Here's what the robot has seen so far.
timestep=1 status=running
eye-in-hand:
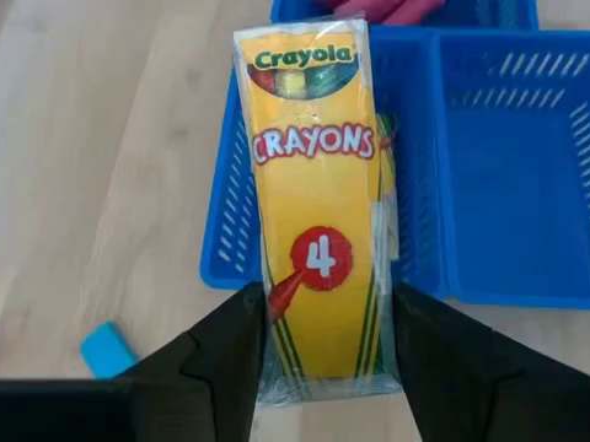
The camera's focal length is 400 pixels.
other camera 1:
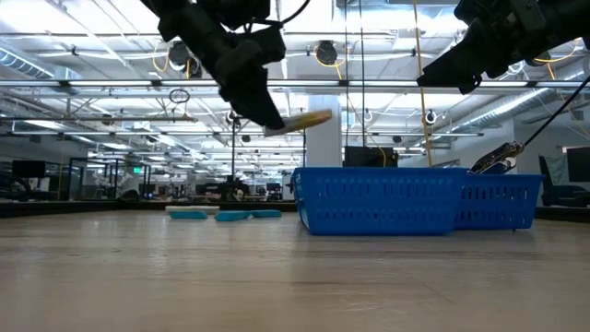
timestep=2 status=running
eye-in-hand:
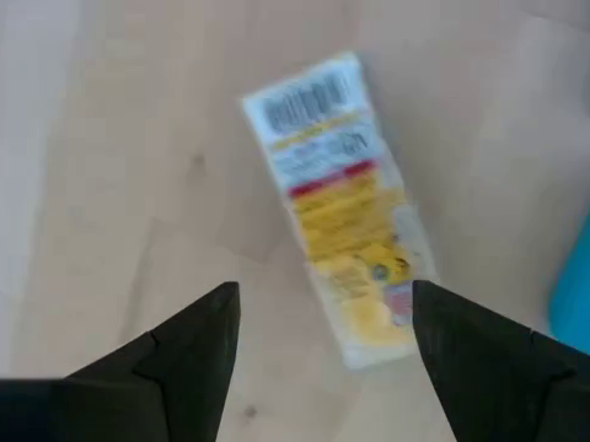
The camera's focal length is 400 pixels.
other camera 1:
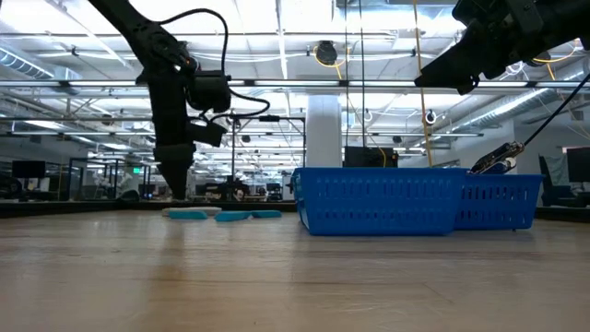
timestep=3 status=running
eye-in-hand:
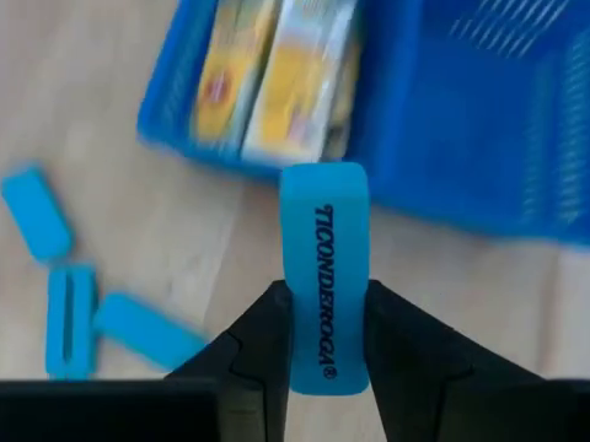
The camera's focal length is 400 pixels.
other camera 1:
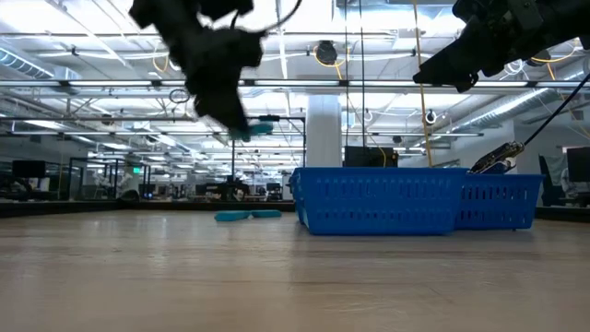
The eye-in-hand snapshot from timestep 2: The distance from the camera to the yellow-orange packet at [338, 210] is 0.12 metres.
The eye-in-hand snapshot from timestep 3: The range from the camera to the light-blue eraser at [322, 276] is 0.09 metres.
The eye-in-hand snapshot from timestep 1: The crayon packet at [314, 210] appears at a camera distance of 0.09 metres.
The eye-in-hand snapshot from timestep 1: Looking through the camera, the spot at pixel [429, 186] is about 0.20 metres away.
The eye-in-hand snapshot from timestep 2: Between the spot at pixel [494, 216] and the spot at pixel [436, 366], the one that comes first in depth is the spot at pixel [436, 366].
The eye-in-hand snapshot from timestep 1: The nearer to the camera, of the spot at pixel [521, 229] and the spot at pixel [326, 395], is the spot at pixel [326, 395].
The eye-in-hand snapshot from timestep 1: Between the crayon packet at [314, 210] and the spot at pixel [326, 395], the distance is 0.04 metres.
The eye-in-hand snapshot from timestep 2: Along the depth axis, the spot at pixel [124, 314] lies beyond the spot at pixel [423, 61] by 0.03 metres.
